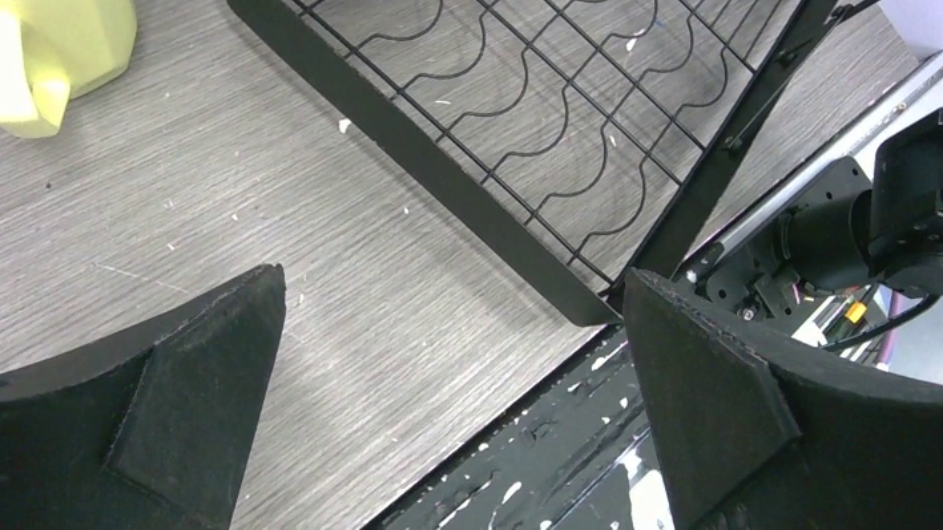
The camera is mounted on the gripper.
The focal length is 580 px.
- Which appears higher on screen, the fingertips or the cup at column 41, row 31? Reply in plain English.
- In the picture, the cup at column 41, row 31 appears higher than the fingertips.
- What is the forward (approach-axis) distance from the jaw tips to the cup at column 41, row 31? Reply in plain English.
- That'd be 119 millimetres.
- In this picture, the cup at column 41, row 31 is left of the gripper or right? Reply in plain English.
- Should be left.
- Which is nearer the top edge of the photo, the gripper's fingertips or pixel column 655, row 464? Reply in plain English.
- The gripper's fingertips are closer to the top edge than pixel column 655, row 464.
